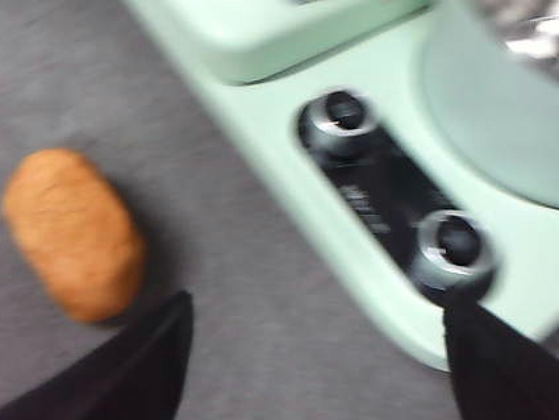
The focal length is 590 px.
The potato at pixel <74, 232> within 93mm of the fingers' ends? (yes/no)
No
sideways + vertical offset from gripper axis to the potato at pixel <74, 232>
Left by 116mm, down by 60mm
